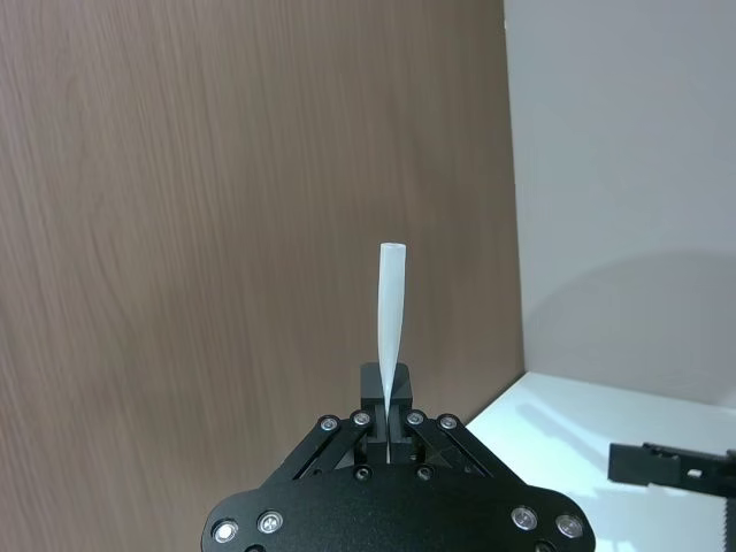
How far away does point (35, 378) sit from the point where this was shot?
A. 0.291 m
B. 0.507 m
A

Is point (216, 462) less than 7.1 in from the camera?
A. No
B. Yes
A

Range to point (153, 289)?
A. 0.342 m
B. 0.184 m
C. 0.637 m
A

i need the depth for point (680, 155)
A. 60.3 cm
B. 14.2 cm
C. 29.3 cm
A

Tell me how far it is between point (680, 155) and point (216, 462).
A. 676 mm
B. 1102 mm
A

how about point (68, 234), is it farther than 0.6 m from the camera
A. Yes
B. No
B

